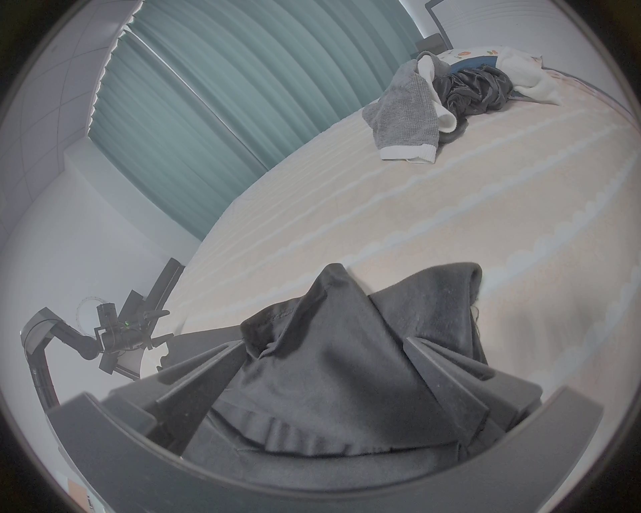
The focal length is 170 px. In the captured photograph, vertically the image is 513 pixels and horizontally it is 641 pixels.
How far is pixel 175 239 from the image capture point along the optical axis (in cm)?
194.8

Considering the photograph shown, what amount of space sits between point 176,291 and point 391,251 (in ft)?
3.478

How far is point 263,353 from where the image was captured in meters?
0.147

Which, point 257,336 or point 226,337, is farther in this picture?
point 226,337

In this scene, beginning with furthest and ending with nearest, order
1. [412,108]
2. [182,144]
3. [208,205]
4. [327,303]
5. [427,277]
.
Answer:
1. [208,205]
2. [182,144]
3. [412,108]
4. [327,303]
5. [427,277]

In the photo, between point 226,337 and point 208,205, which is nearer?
point 226,337

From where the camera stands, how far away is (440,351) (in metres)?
0.066

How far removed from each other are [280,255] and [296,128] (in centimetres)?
143.1

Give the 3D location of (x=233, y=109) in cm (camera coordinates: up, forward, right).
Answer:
(123.9, 108.5, -73.3)

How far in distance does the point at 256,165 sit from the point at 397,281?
1.756 meters

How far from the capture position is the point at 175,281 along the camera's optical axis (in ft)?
5.948

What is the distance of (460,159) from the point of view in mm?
168

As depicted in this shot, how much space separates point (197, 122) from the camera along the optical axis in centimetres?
112.5

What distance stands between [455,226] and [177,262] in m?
2.715

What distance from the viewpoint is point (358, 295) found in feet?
0.421

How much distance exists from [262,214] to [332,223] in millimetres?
327

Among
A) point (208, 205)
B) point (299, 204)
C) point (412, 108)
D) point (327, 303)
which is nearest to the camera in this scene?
point (327, 303)

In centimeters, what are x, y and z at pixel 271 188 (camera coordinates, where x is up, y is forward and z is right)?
(27.8, 66.8, -19.7)

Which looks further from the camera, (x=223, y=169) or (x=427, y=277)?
(x=223, y=169)

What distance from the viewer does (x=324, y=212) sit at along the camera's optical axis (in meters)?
0.282

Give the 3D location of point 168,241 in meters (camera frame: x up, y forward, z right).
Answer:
(0.201, 1.864, -2.053)

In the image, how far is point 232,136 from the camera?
1.268 metres

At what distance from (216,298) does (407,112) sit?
50.3 centimetres
